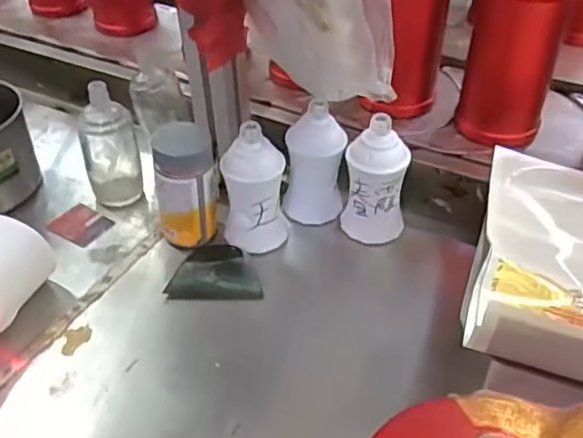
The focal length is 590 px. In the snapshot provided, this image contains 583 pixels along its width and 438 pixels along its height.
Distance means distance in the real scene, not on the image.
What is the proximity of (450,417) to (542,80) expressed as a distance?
453 mm

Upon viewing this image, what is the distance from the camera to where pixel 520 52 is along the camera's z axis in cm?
57.3

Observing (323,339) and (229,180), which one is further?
(323,339)

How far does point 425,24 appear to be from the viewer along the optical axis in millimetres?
622

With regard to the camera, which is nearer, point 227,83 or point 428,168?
point 227,83

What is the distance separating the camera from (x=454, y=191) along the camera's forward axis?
59.6 centimetres

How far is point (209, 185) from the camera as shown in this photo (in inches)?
20.76

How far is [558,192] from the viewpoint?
0.504 meters

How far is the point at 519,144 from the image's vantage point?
63.4 centimetres

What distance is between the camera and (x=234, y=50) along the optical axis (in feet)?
1.763

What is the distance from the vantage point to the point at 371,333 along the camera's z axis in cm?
56.6

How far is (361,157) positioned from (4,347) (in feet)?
1.085

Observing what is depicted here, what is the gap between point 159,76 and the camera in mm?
616

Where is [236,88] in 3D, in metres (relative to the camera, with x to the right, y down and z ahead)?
(-0.051, -0.122, 0.556)

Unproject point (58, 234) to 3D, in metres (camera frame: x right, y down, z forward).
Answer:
(-0.221, 0.015, 0.564)

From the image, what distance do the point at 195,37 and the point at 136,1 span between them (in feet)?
1.259

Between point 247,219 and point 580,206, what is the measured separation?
282 mm

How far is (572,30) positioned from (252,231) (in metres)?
0.547

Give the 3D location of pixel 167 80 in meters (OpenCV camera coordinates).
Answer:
(-0.128, -0.143, 0.617)

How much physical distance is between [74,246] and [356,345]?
11.13 inches

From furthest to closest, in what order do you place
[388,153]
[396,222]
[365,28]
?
[396,222]
[388,153]
[365,28]

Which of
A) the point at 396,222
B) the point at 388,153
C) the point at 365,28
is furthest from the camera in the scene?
the point at 396,222
